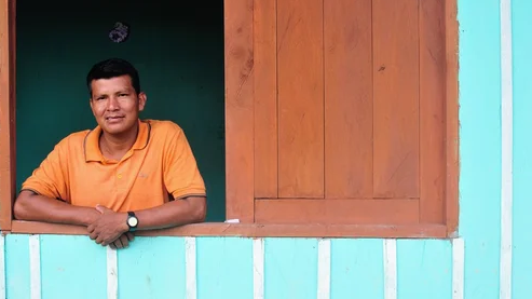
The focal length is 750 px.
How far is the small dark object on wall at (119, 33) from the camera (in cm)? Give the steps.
Endpoints: (119, 21), (119, 43)
Actual span ≈ 16.9 cm
Span in the image = 43 − 21 = 22 px
Depth = focal length × actual span ÷ span in the image = 750 × 16.9 ÷ 22 = 576.1 cm
